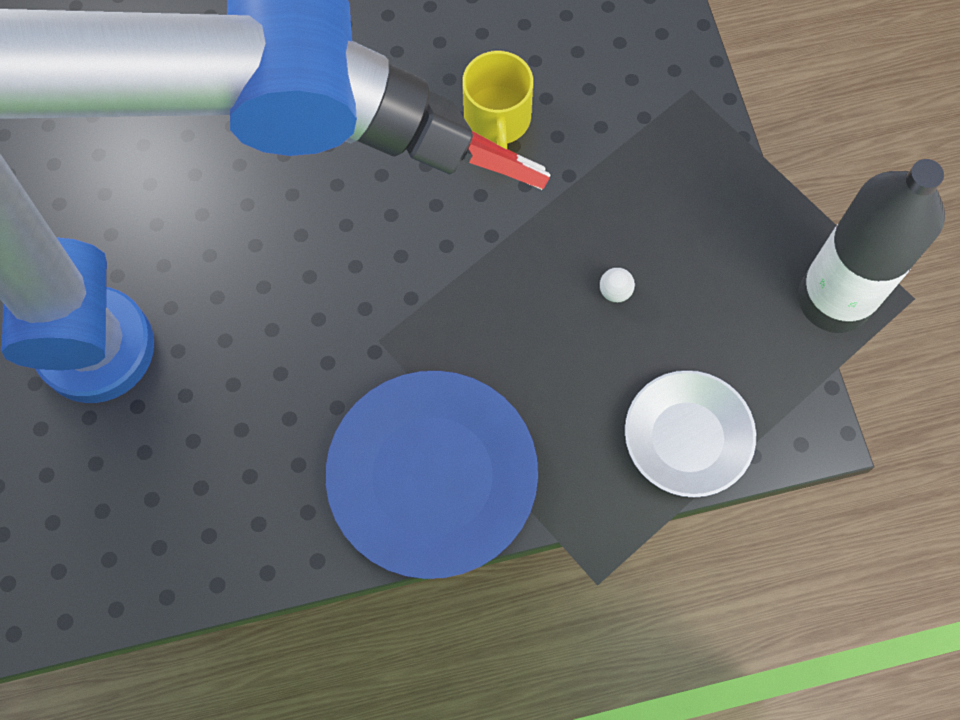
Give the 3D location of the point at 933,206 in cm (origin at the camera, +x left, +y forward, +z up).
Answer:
(-43.2, 112.9, 14.6)

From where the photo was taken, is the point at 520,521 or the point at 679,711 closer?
the point at 679,711

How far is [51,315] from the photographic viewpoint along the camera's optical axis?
1181 mm

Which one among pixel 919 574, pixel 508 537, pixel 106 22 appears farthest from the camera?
pixel 919 574

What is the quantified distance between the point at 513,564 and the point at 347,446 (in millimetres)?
942

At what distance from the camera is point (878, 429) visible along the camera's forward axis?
2.27 meters

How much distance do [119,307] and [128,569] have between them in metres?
0.30

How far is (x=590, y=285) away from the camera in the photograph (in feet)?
4.59

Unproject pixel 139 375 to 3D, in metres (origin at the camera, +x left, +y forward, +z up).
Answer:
(0.390, 1.356, -0.018)

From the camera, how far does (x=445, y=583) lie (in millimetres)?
2187

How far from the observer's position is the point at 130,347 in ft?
4.41

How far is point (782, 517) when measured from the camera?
2.22m

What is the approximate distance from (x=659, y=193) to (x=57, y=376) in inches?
28.93

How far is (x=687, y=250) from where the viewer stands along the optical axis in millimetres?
1414

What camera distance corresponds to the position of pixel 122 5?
5.026ft

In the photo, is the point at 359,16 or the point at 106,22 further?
the point at 359,16

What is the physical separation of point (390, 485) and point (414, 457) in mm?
41
